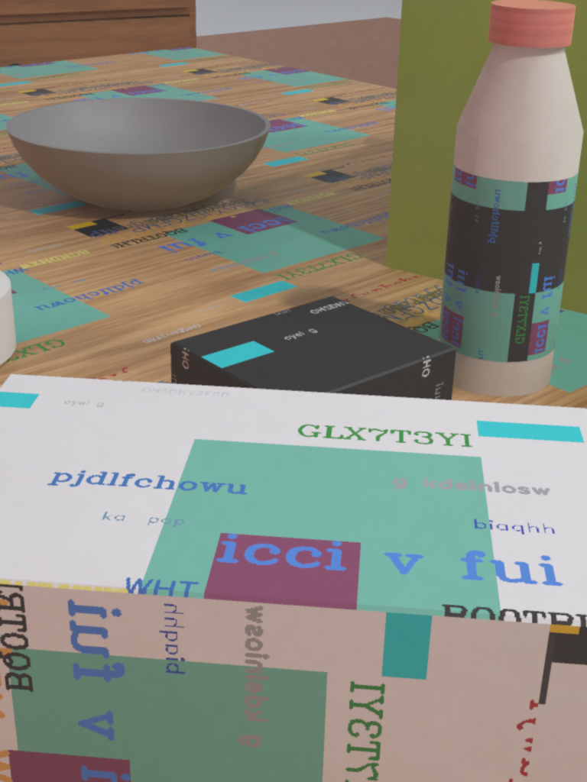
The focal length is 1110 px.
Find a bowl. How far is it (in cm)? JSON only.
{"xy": [139, 134], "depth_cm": 74.0}
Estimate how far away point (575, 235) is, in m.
0.513
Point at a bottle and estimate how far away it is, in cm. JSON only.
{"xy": [512, 203], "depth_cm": 40.6}
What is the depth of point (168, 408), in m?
0.281
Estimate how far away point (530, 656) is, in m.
0.209
